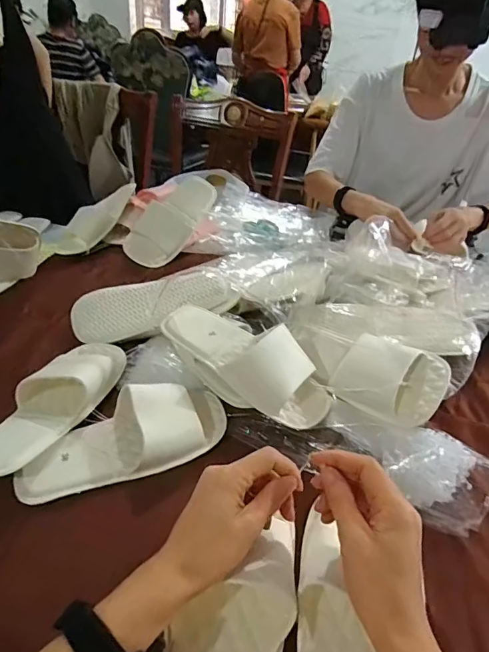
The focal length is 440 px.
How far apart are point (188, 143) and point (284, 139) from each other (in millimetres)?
1298

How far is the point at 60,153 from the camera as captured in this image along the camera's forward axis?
3.967ft

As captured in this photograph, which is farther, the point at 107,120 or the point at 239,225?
the point at 107,120

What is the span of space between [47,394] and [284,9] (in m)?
2.596

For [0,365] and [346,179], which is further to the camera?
[346,179]

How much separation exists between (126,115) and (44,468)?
154.8 centimetres

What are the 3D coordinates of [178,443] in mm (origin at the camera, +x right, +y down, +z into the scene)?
(-73, 128, 479)

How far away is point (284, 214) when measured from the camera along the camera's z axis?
3.611 ft

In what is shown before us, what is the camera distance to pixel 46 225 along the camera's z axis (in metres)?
1.179

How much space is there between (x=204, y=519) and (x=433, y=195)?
105.1 centimetres

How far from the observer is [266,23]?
7.914ft

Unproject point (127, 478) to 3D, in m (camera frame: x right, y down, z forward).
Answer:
(-0.124, 0.161, 0.461)

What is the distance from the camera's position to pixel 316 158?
108.9 cm

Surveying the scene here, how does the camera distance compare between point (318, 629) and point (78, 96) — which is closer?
point (318, 629)

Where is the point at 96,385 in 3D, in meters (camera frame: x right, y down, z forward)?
(-0.179, 0.072, 0.526)

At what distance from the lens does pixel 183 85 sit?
217.6 centimetres

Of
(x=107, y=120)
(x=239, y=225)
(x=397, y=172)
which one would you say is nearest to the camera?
(x=239, y=225)

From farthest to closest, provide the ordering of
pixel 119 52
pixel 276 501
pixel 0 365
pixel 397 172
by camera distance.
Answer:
pixel 119 52 → pixel 397 172 → pixel 0 365 → pixel 276 501

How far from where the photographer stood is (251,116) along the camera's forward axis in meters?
1.455

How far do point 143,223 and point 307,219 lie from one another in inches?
16.50

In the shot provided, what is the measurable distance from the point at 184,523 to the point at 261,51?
9.057 feet

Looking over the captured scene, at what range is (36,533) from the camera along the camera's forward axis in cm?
42.4

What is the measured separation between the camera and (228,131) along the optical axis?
1.501 metres
